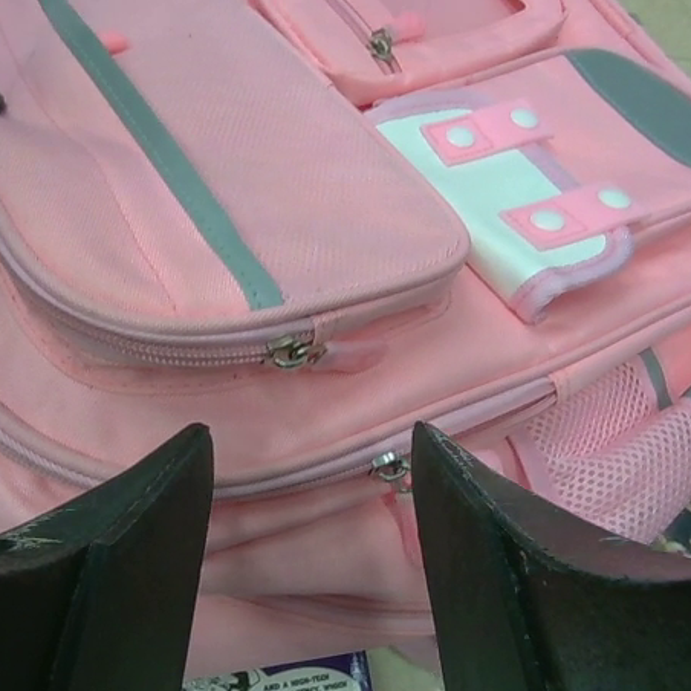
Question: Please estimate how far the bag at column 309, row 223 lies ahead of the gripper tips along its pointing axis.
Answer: 2.7 inches.

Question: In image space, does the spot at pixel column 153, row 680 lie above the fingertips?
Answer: No.

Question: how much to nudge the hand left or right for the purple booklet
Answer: Right 0.3 inches.

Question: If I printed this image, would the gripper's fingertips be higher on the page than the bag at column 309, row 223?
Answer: No.

